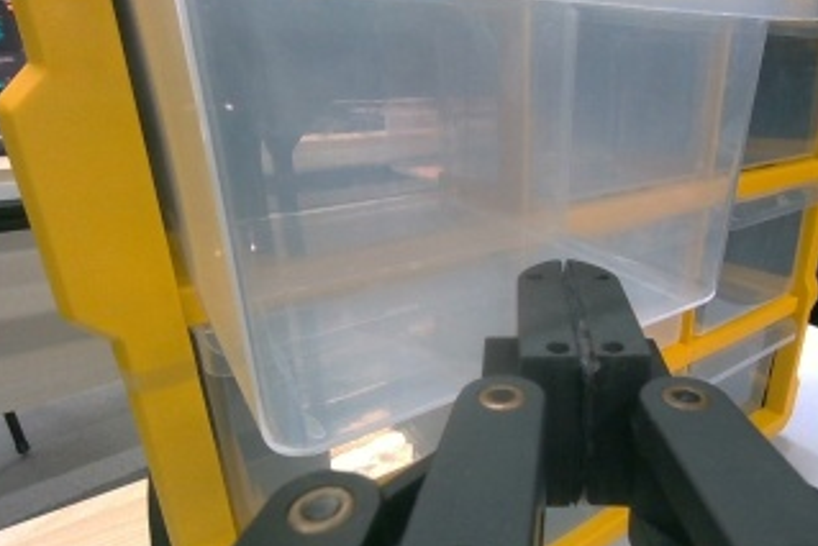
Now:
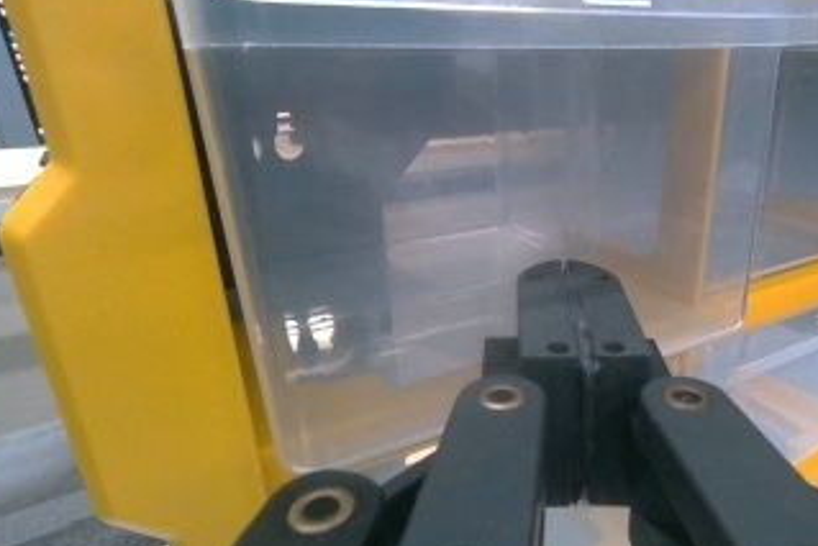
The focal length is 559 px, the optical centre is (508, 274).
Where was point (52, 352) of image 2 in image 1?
[31, 191]
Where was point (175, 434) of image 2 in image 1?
[116, 262]
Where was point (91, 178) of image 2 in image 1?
[57, 75]
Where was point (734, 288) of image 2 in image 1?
[556, 204]
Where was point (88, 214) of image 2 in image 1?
[55, 99]
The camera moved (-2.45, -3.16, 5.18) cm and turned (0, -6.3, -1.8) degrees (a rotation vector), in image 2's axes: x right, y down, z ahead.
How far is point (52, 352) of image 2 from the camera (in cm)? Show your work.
Same point in image 1: (31, 191)
Lens distortion: small
Without the rotation = (31, 191) rotated by (0, 6.3, 1.8) degrees = (131, 185)
Shift in y = 185 - 352 = -167 px
Pixels from centre = 185 - 274 = -89 px
Depth = (focal length · move down - pixels from centre · move ahead) / shift = (559 · (-3.16) - (-89) · 5.18) / (-167) = (-1766.44 - (-461.02)) / (-167) = -1305.42 / (-167) = 7.8 cm
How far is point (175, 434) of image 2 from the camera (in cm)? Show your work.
Same point in image 1: (116, 262)
Lens distortion: small
Without the rotation = (116, 262) rotated by (0, 6.3, 1.8) degrees = (202, 252)
Shift in y = 252 - 434 = -182 px
Pixels from centre = 252 - 274 = -22 px
Depth = (focal length · move down - pixels from centre · move ahead) / shift = (559 · (-3.16) - (-22) · 5.18) / (-182) = (-1766.44 - (-113.96)) / (-182) = -1652.48 / (-182) = 9.1 cm
